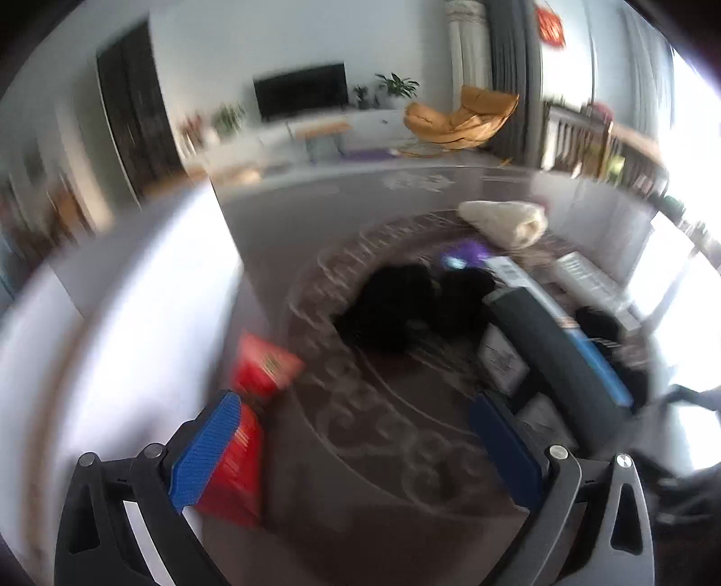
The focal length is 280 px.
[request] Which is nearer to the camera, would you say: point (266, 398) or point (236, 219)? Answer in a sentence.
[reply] That's point (266, 398).
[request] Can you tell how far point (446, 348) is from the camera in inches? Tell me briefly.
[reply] Estimated at 7.1 in.
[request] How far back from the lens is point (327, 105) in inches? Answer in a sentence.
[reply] The camera is 81.0 in from point (327, 105).
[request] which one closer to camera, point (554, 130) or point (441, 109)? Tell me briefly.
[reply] Point (554, 130), I think.
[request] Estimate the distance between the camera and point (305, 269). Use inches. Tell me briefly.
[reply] Looks like 10.2 in.
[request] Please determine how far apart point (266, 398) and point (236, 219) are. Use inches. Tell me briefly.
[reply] Straight line: 12.0 in.
